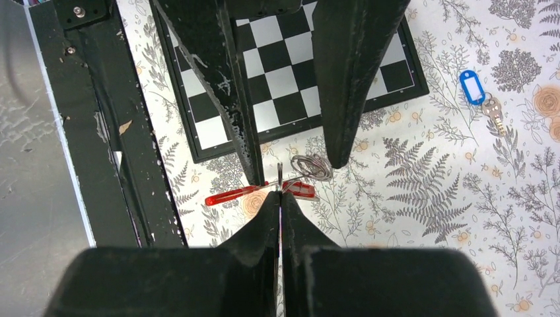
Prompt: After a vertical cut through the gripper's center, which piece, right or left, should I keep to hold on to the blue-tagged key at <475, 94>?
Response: Right.

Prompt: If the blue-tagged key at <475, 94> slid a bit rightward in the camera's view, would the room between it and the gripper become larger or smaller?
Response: Larger.

